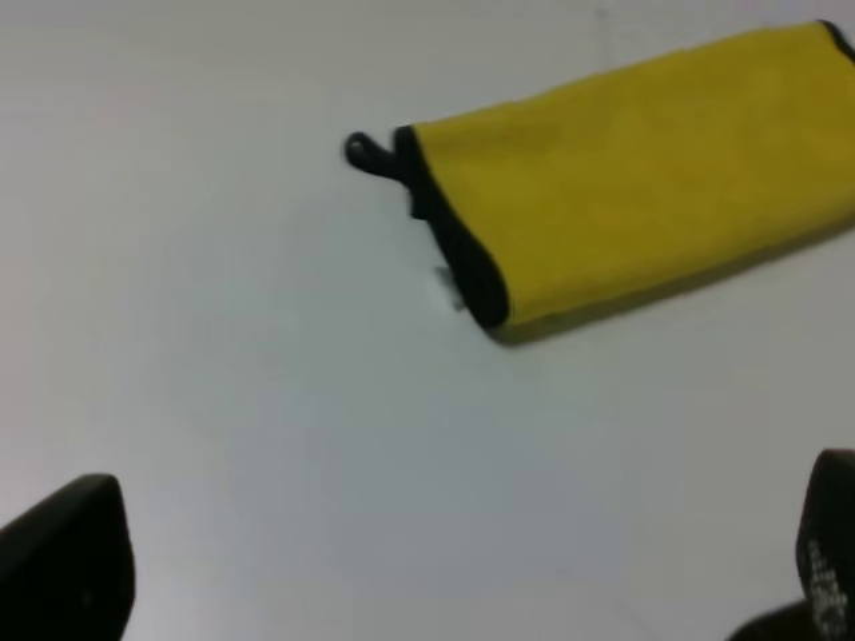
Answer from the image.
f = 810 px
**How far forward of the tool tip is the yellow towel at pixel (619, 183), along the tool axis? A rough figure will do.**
28 centimetres

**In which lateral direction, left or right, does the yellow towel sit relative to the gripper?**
Right

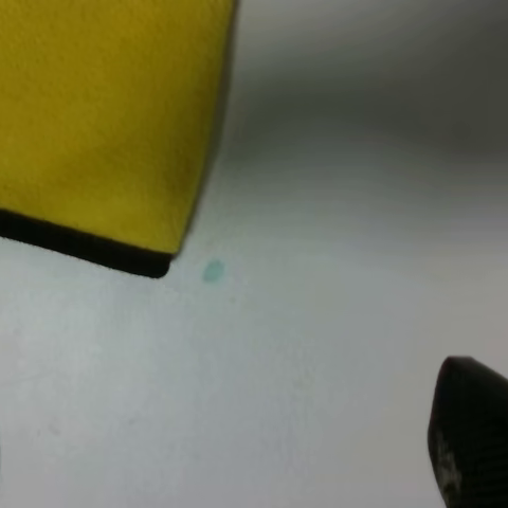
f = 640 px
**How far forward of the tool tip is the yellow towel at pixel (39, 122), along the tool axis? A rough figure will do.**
11 centimetres

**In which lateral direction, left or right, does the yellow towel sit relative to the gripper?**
Left

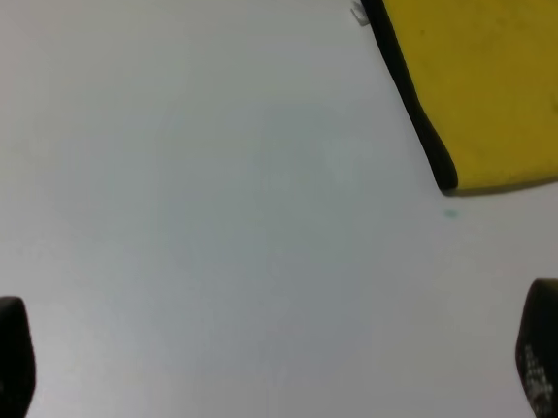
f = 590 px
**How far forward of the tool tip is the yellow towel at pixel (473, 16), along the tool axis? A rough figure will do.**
36 centimetres

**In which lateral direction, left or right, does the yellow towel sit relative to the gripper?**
Right

